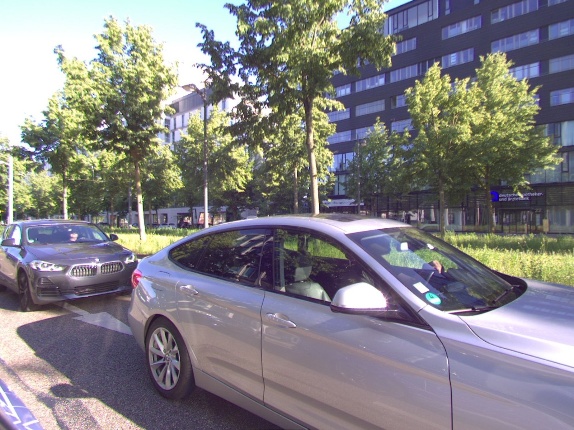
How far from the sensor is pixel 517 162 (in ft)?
80.7

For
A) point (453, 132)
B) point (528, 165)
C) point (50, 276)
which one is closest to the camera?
point (50, 276)

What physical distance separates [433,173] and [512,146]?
1090 cm

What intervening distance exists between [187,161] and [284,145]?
1031 cm

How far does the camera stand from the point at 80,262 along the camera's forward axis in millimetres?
5966

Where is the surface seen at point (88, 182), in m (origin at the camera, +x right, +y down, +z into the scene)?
(-27.94, -4.41, 50.17)

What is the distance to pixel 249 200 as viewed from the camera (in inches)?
1821

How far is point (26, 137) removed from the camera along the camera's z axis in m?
22.6

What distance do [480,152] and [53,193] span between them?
6079 cm

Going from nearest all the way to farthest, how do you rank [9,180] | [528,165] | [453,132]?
[453,132]
[528,165]
[9,180]

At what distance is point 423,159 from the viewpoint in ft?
58.8

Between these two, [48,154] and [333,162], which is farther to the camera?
[333,162]

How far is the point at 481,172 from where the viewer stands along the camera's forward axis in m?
30.7

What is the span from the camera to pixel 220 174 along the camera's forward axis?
3064 centimetres

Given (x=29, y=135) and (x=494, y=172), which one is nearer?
(x=29, y=135)

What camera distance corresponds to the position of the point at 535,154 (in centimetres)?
2624

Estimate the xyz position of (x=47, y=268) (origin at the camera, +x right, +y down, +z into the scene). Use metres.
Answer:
(-3.92, 0.85, 5.86)

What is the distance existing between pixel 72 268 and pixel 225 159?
24777 millimetres

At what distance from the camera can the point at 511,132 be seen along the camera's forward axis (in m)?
24.5

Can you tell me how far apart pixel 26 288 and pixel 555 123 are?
44322 millimetres

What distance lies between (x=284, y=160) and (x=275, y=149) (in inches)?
39.8

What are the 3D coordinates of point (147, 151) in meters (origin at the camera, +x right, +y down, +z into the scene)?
(-6.32, -2.80, 16.21)

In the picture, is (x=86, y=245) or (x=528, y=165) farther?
(x=528, y=165)
